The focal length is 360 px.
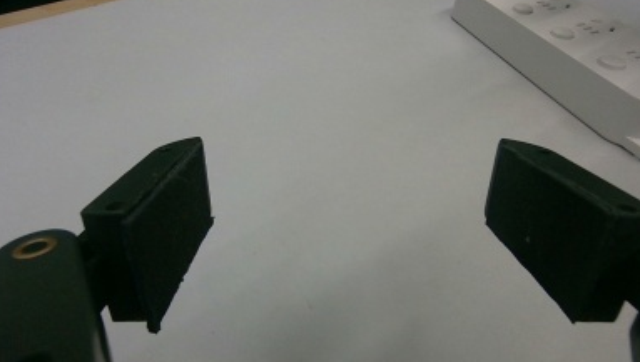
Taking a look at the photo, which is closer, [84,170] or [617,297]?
[617,297]

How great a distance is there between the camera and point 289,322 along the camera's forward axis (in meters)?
0.159

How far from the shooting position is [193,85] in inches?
11.29

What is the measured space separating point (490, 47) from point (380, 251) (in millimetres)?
223

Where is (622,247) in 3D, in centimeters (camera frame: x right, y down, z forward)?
(5.8, 1.3, 6.9)

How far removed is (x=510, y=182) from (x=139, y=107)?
261 millimetres

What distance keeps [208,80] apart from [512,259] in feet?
0.811

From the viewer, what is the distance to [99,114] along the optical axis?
26.7 centimetres

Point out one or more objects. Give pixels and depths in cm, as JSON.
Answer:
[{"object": "power strip", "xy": [570, 32], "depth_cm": 25.2}]

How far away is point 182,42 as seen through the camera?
33.6cm

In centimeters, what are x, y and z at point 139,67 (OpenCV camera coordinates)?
(-15.4, -9.7, 30.9)

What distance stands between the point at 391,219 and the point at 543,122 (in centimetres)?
13.4

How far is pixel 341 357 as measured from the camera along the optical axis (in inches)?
5.82

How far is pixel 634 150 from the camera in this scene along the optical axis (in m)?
0.212

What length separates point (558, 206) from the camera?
0.079 metres

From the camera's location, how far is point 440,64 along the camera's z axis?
0.293 meters

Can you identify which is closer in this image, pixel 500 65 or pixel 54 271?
pixel 54 271

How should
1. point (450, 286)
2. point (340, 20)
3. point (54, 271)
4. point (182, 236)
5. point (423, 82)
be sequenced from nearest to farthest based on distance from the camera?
point (54, 271) < point (182, 236) < point (450, 286) < point (423, 82) < point (340, 20)
